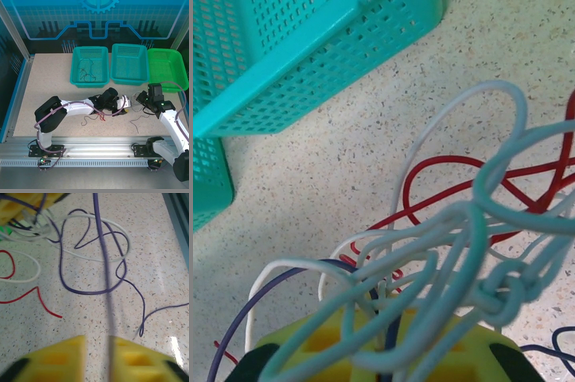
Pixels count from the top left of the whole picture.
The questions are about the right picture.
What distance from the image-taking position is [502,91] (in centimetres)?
21.3

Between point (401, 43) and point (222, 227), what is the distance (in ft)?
0.887

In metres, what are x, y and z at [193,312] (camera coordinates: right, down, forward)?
(-0.226, 0.144, 0.360)

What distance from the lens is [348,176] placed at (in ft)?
0.883

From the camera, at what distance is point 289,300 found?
0.950 feet

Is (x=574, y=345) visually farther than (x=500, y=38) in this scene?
No

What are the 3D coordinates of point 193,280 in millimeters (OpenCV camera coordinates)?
(-228, 107, 364)

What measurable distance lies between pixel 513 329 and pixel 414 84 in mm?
189

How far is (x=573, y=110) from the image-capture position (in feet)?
0.622

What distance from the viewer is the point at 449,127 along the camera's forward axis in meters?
0.230

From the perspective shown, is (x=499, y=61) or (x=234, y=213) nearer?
(x=499, y=61)

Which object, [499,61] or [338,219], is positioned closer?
[499,61]

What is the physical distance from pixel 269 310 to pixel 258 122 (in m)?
0.180

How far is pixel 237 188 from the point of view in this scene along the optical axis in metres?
0.339

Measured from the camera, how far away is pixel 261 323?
30.5 centimetres

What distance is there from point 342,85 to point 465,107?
104 mm

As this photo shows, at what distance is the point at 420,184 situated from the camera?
0.779ft
